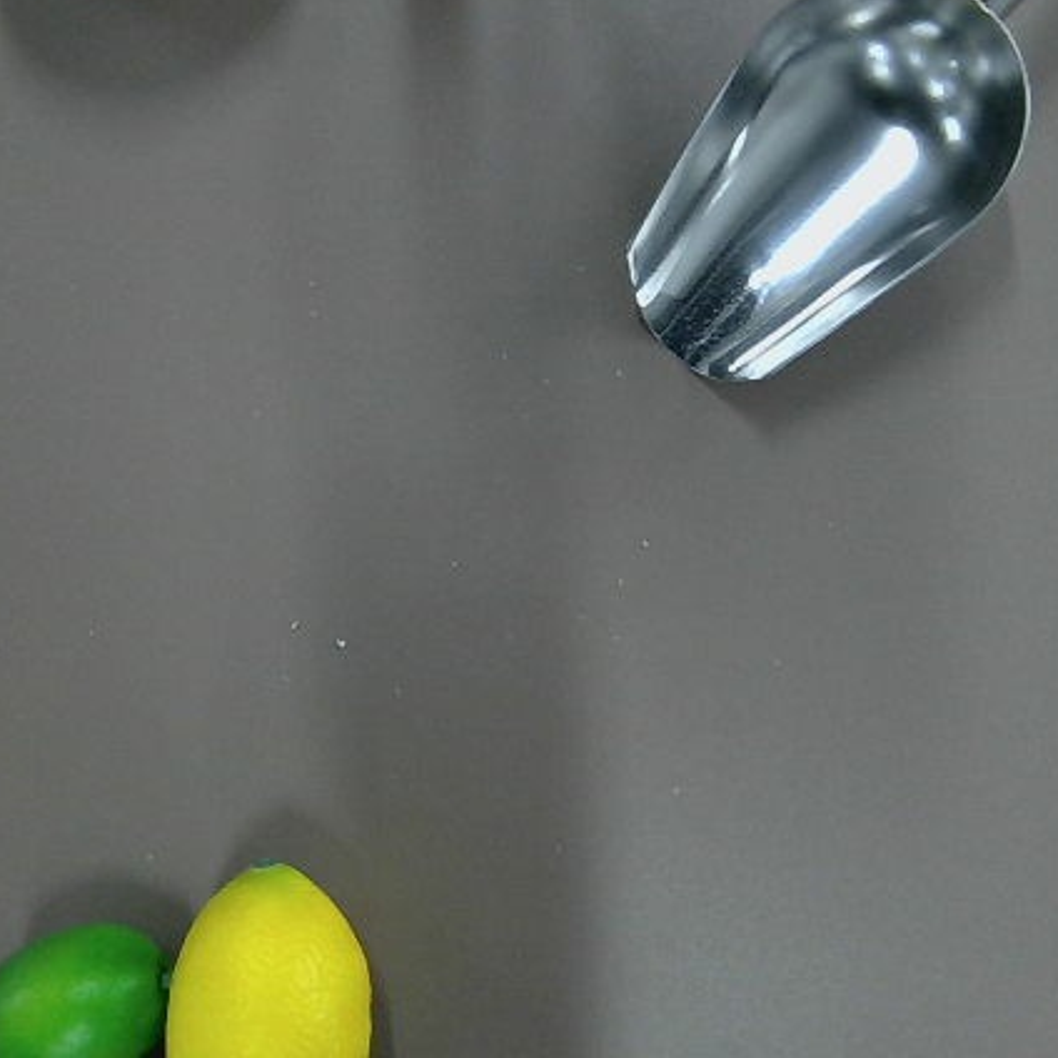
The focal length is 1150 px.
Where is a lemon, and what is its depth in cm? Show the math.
Position in the image: (270, 971)
Opposite edges: (178, 960), (365, 960)
Size in pixels = 365 - 178 = 187 px
Actual size ≈ 6.1 cm
Depth = focal length * actual size / size in pixels = 1150 * 6.1 / 187 = 37.5 cm
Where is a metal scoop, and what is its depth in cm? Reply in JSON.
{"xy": [859, 140], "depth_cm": 40.3}
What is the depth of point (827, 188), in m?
0.40
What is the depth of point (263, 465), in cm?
44.7
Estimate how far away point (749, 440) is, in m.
0.42
